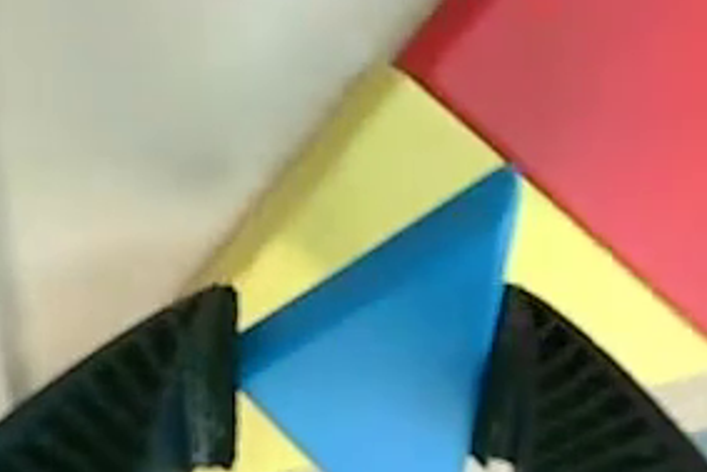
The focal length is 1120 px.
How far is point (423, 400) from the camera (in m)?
0.11
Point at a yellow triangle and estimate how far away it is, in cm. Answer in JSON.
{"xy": [388, 156], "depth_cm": 13.6}
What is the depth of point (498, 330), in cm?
11.4
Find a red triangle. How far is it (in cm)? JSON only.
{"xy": [595, 43], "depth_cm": 14.2}
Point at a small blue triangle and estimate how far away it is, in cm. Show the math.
Pixel: (368, 368)
Edges: (254, 327), (482, 374)
Size in the image = √((482 − 254)² + (374 − 327)²) = 233 px
True size ≈ 2.4 cm
Distance = focal length × true size / size in the image = 1120 × 2.4 / 233 = 11.5 cm
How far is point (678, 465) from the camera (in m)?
0.09
